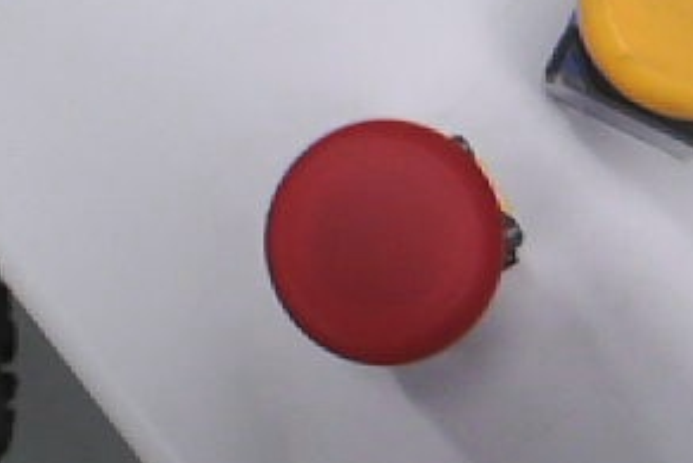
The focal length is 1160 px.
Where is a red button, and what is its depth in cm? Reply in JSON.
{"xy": [388, 238], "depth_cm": 18.2}
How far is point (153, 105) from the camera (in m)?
0.27
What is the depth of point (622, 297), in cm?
25.0
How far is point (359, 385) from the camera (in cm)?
25.0
